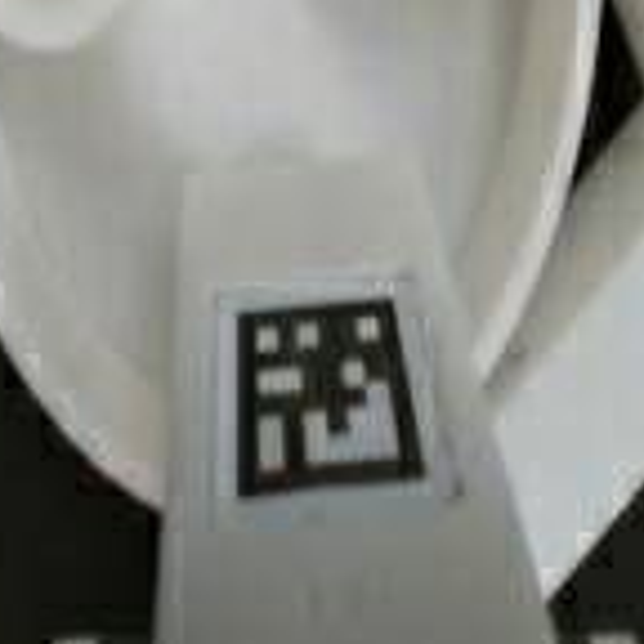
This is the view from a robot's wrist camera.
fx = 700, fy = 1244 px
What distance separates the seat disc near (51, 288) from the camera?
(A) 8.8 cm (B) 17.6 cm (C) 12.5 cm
(C) 12.5 cm
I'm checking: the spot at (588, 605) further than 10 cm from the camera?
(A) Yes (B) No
(A) Yes
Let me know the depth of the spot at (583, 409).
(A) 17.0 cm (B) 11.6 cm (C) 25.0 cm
(B) 11.6 cm
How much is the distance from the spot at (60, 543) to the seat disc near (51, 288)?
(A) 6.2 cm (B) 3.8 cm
(B) 3.8 cm
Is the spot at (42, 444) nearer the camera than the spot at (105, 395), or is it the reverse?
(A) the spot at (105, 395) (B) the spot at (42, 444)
(A) the spot at (105, 395)
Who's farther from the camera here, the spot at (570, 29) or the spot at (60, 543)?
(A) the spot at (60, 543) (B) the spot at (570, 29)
(A) the spot at (60, 543)
